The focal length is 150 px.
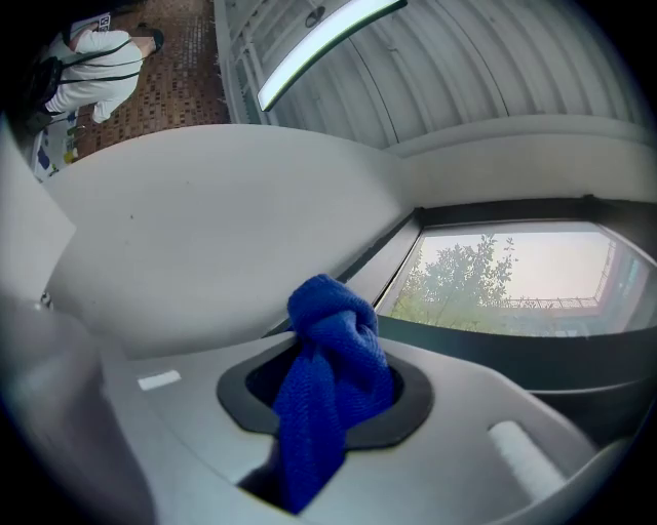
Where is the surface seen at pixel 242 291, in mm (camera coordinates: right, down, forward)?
(-100, 38, 164)

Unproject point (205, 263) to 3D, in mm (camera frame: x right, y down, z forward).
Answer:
(-128, 4, 137)

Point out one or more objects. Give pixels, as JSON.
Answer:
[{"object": "person", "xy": [98, 47]}, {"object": "cloth", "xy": [334, 374]}]

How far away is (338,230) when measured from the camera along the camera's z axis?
0.29 metres

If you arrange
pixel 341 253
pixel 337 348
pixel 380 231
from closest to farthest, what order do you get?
pixel 337 348 < pixel 341 253 < pixel 380 231

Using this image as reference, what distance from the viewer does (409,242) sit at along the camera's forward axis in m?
0.51

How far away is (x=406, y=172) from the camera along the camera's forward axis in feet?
2.27

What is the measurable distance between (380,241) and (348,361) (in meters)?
0.36

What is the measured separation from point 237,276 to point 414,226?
0.63 meters

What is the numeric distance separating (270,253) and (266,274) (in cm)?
2.7

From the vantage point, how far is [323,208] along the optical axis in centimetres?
26.5

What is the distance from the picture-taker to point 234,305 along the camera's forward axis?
0.16 m

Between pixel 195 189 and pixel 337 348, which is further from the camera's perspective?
pixel 195 189

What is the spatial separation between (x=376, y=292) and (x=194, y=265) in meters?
0.31

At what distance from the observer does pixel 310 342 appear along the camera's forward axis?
3.15 inches

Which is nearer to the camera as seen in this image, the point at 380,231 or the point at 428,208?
the point at 380,231

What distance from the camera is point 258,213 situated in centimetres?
18.0

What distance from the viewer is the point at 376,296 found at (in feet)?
1.04
